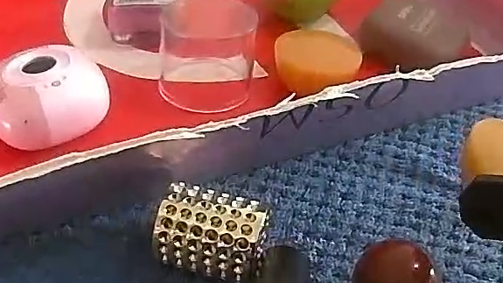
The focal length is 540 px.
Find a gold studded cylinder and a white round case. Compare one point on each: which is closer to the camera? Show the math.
Gold studded cylinder: at (212, 231), depth ≈ 14.9 cm
White round case: at (44, 100), depth ≈ 17.1 cm
Comparison: 14.9 < 17.1
Closer: gold studded cylinder
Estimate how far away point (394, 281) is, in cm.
14.4
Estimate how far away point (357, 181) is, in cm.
19.4
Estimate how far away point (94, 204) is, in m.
0.161
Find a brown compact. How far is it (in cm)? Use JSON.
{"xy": [415, 30], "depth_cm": 23.6}
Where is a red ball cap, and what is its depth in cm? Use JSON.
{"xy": [394, 282], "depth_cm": 14.4}
